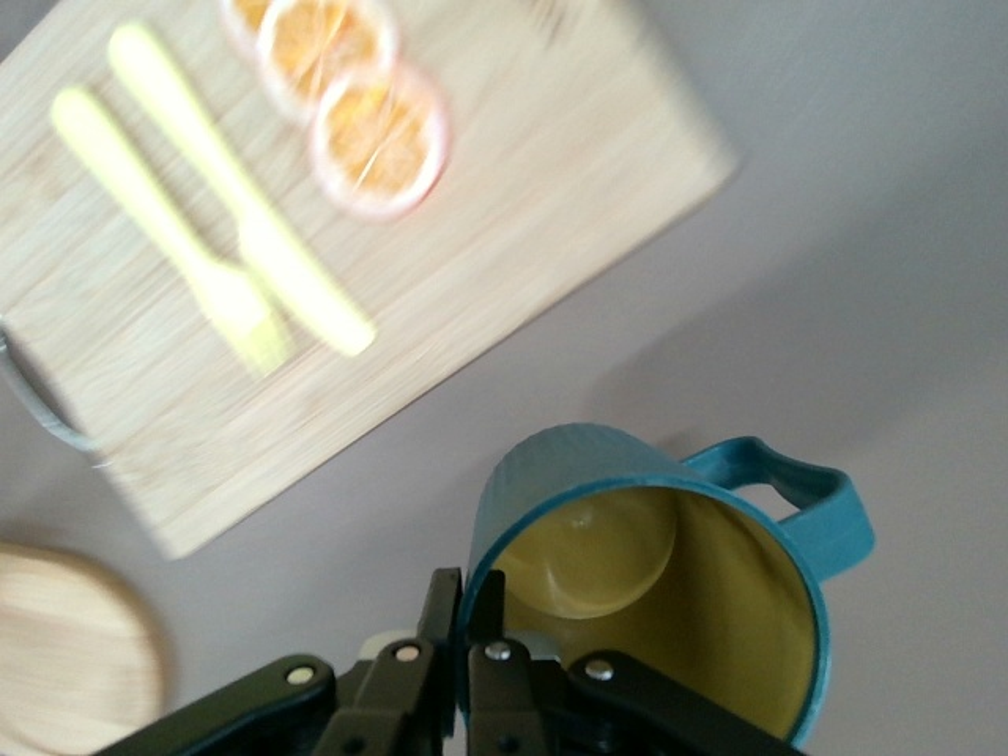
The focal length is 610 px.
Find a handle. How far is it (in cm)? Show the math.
Position in the image: (88, 129)
Opposite edges: (58, 95), (206, 263)
Size in pixels = √((206 − 58)² + (263 − 95)²) = 224 px
Actual size ≈ 10.0 cm
Distance = focal length × actual size / size in pixels = 610 × 10.0 / 224 = 27.2 cm
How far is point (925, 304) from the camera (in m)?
0.26
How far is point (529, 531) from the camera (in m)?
0.21
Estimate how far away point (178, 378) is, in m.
0.30
